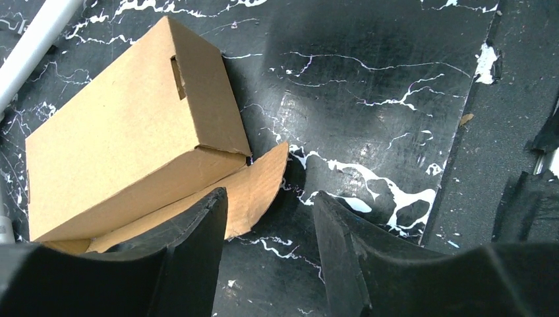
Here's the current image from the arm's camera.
- distance, fingertips to the white stick located at [35, 39]: 14.3 inches
- forward distance from the fingertips along the gripper's pointing direction to the cardboard located at [142, 141]: 1.4 inches
- sideways alignment to the cardboard located at [142, 141]: 3.0 inches left
